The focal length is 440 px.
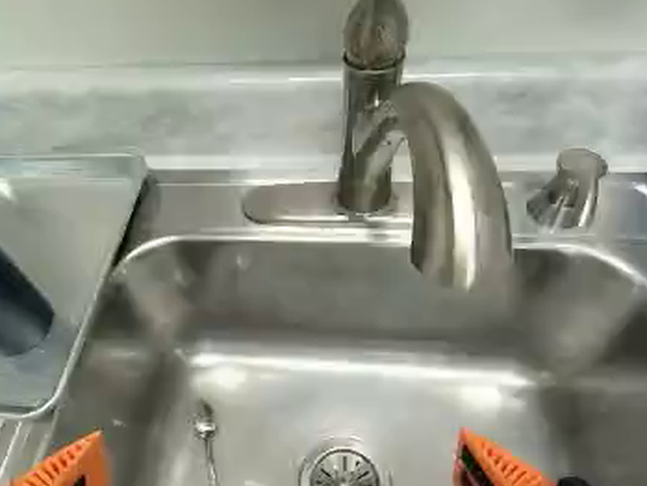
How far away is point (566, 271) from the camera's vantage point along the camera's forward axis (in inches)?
18.95

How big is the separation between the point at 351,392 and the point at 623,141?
0.41 m

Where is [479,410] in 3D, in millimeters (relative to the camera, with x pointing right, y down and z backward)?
(199, 215, -559)

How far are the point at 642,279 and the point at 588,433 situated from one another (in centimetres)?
16.6

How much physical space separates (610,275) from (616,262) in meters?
0.01

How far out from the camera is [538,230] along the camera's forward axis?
48.2 centimetres

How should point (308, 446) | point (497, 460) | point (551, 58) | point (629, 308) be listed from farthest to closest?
point (308, 446)
point (551, 58)
point (629, 308)
point (497, 460)

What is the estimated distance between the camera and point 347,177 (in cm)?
45.9

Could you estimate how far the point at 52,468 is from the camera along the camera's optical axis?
0.13 m

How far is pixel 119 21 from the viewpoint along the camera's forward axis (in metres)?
0.48

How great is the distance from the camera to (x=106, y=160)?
53.2 cm

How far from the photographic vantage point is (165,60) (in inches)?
20.17

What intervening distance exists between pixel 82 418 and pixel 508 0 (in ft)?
1.81

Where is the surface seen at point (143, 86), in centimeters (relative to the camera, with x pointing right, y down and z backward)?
(-19.5, -16.4, -50.6)

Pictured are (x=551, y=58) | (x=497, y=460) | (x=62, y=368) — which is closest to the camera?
(x=497, y=460)

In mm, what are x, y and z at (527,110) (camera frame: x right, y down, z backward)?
(202, -127, -511)

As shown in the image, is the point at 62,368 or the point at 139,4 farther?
the point at 139,4

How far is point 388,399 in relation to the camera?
22.53 inches

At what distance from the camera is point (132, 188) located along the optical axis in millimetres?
524

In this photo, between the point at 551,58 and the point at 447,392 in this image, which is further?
the point at 447,392

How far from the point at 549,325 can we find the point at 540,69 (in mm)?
261

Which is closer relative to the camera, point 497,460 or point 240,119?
point 497,460

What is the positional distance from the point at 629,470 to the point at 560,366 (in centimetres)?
14.6
